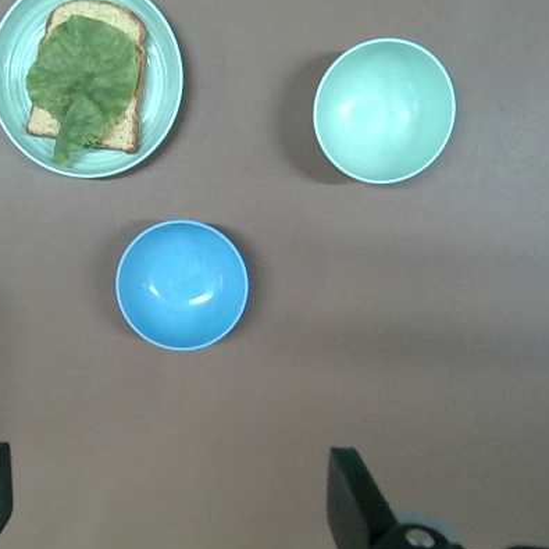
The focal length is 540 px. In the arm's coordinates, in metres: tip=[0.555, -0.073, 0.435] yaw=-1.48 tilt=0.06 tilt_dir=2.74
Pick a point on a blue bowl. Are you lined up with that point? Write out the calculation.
Blue bowl: pixel (182, 281)
Spot straight below the gripper: (206, 275)
Offset right in the image ≈ -0.026 m
Offset up in the image ≈ -0.007 m
Image right, in the arm's axes = (cos(yaw), sin(yaw)) = (cos(-1.48), sin(-1.48)) = (0.091, -0.996)
Image up, in the arm's axes = (-sin(yaw), cos(yaw)) = (0.996, 0.091)
Move = offset right * image right + offset up * image up = -0.026 * (0.091, -0.996) + (-0.007) * (0.996, 0.091) = (-0.009, 0.025) m
Target = tip + move = (0.555, -0.073) + (-0.009, 0.025) = (0.546, -0.048) m
Length of the move = sqrt((-0.009)^2 + 0.025^2) = 0.027 m
Lined up (within 0.02 m)? 0.027 >= 0.02, so no
